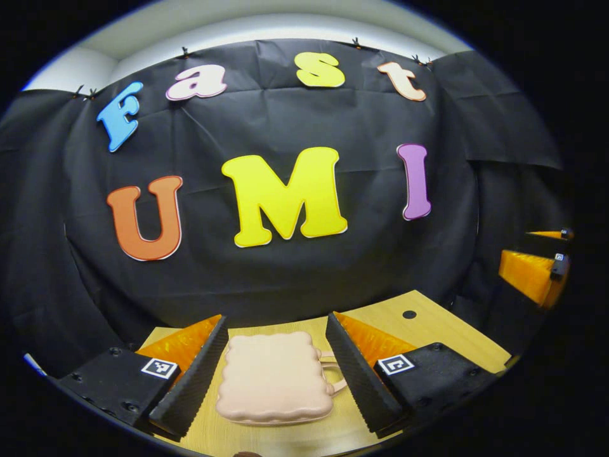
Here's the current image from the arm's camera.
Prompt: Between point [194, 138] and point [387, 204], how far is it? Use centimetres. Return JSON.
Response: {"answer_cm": 65.2}

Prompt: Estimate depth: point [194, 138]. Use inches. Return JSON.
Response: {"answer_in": 19.2}

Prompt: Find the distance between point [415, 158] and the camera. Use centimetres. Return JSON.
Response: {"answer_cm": 61.2}

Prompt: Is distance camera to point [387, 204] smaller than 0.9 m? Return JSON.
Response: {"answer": true}

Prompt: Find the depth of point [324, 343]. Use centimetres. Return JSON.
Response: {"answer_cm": 51.7}

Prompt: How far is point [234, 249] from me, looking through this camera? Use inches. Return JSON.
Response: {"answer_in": 21.6}

